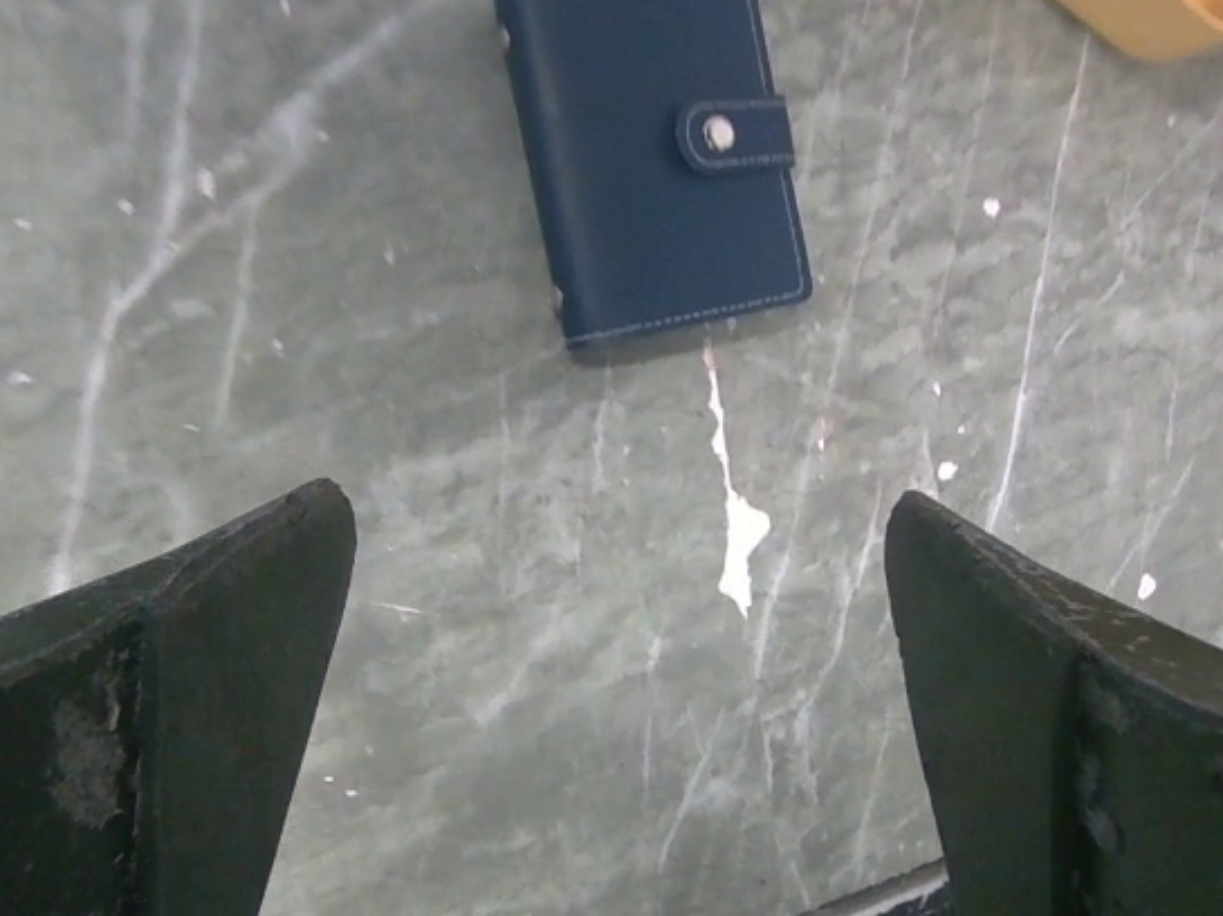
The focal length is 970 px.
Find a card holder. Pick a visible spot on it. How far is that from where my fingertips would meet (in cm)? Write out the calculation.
Where the fingertips would meet: at (614, 499), depth ≈ 14.9 cm
Card holder: at (654, 111), depth ≈ 27.4 cm
Ahead = object depth - fingertip depth = 27.4 - 14.9 = 12.5 cm
Right of the fingertips ≈ 0.6 cm
Down from the fingertips ≈ -9.5 cm
Total distance = √(ahead² + right² + down²) = √(12.5² + 0.6² + (-9.5)²) = 15.7 cm
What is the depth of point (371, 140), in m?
0.264
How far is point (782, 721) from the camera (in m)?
0.313
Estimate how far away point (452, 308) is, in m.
0.273
